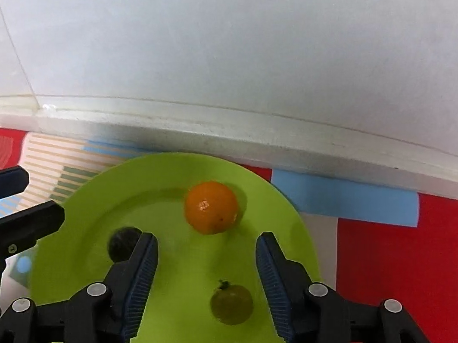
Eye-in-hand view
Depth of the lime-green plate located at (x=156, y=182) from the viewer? 8.9 inches from the camera.
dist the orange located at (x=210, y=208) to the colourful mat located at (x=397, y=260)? approx 6.7 inches
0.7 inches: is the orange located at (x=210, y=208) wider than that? yes
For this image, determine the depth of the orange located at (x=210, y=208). It's about 7.3 inches away.
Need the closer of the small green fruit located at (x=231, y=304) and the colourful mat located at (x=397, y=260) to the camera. That would be the small green fruit.
